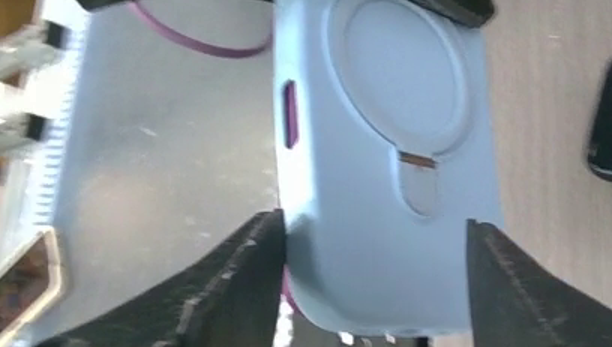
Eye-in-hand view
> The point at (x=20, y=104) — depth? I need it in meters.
Approximately 0.843 meters
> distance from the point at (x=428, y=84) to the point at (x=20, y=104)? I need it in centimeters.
Approximately 75.9 centimeters
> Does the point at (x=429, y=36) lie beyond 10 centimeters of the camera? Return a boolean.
True
